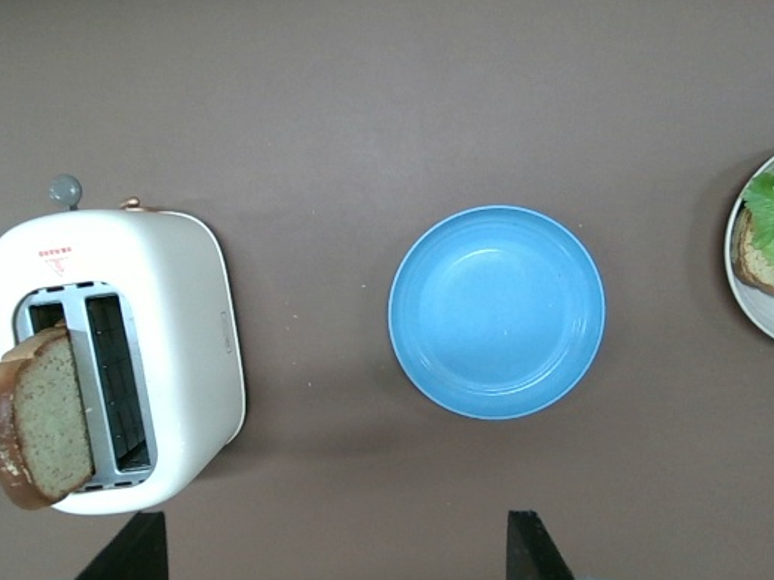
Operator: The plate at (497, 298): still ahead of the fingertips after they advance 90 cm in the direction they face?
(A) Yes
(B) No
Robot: (B)
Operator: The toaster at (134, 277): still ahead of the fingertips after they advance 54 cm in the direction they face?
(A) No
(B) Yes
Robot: (A)
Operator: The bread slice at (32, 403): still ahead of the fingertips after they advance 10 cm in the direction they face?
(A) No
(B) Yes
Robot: (B)
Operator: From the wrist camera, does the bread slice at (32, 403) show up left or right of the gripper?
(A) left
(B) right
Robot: (A)
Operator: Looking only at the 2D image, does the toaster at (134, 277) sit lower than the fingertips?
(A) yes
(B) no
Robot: (B)
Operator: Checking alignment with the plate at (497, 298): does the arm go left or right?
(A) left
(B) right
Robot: (B)
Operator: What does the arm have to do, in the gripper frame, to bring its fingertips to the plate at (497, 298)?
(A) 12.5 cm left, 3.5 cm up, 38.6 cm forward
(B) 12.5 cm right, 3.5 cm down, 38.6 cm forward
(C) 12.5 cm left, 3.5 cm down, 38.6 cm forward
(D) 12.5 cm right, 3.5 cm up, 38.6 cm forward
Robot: (D)
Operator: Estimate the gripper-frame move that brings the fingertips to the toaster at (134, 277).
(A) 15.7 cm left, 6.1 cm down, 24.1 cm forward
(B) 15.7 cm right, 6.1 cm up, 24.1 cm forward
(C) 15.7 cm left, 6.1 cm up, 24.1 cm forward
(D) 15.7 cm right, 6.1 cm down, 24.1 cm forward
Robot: (C)
